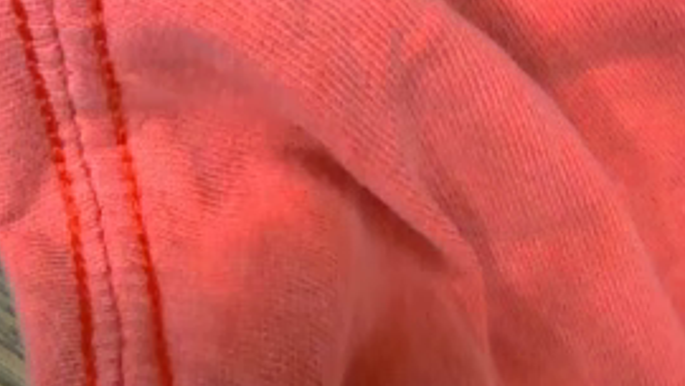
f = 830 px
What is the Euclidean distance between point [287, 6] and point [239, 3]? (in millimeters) The real-world distance between point [287, 6] and point [239, 3] is approximately 6 mm.
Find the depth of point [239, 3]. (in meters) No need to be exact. The camera sees point [239, 3] at a depth of 0.10 m.
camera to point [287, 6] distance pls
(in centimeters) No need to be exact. Point [287, 6] is at a depth of 10 cm.
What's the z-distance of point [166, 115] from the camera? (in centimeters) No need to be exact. Along the camera's viewing axis, point [166, 115] is 10 cm out.
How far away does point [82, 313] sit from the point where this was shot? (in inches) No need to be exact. Point [82, 313] has a depth from the camera of 4 in.
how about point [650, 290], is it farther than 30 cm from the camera no
